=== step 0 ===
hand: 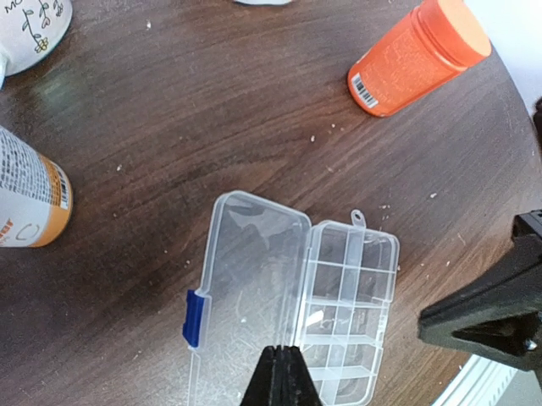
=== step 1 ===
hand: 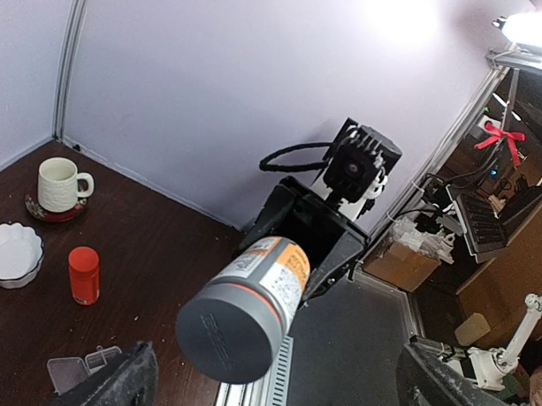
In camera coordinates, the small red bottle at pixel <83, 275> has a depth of 0.395 m.
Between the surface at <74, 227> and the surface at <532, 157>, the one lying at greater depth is the surface at <532, 157>.
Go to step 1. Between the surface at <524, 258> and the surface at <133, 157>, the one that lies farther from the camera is the surface at <524, 258>.
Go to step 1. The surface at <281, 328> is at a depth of 0.134 m.
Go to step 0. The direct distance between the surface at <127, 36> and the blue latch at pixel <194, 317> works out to 0.194 m.
